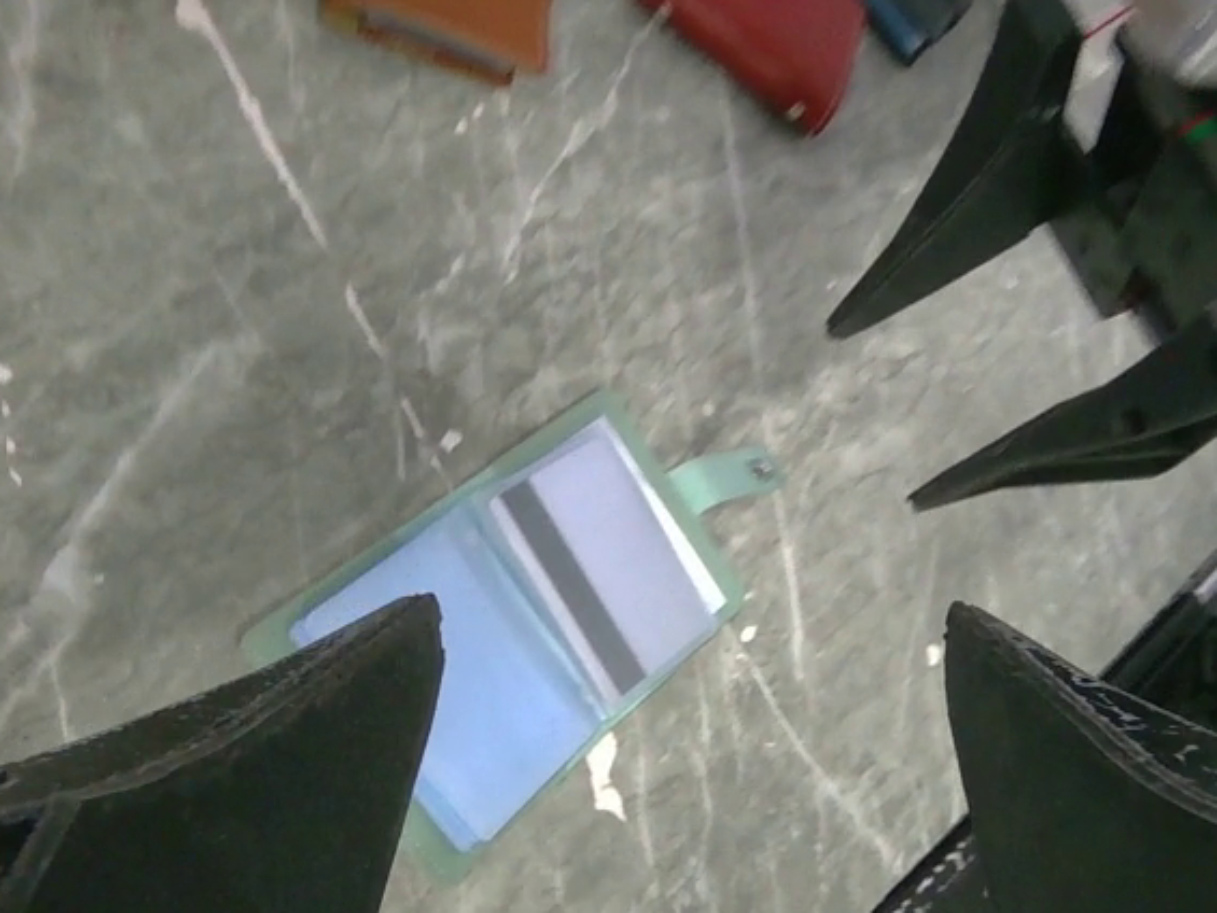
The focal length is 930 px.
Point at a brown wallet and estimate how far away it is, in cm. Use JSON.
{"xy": [466, 29], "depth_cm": 33.7}
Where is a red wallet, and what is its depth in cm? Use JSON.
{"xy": [778, 31], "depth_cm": 41.6}
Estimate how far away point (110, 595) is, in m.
0.268
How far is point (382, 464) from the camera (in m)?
0.316
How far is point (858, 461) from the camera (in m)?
0.435
